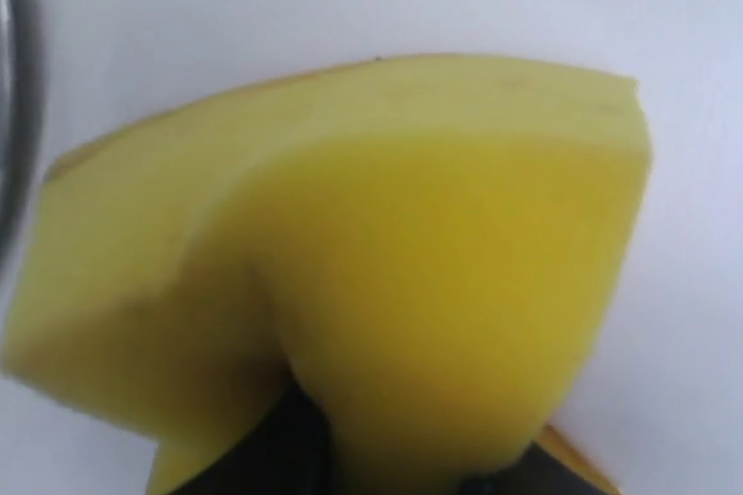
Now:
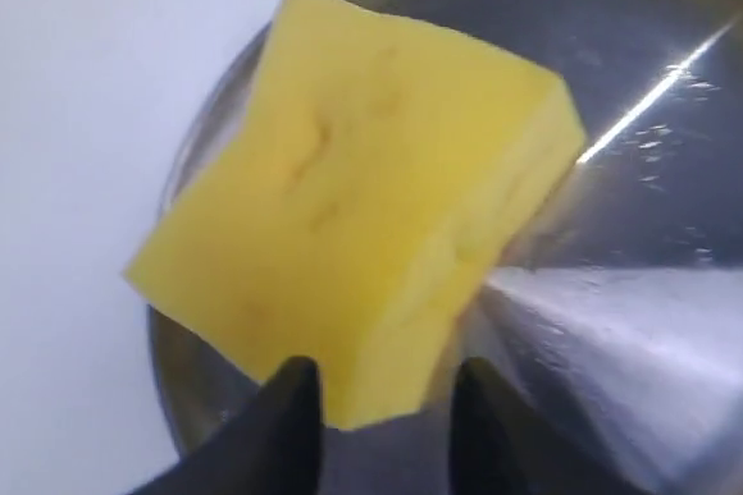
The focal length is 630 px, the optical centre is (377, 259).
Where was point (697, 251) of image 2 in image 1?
out of view
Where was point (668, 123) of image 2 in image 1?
out of view
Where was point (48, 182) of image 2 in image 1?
out of view
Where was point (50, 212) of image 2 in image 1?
out of view
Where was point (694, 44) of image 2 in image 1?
out of view
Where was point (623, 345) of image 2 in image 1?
out of view
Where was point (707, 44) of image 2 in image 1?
out of view
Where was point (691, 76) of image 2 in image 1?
out of view
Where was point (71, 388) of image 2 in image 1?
out of view
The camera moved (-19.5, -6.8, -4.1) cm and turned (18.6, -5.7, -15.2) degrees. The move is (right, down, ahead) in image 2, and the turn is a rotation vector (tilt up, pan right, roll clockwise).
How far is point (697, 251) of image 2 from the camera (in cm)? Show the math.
In image 1: out of view, so can't triangulate
Depth ≈ 21.0 cm
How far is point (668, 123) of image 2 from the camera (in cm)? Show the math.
In image 1: out of view, so can't triangulate
Depth ≈ 21.7 cm
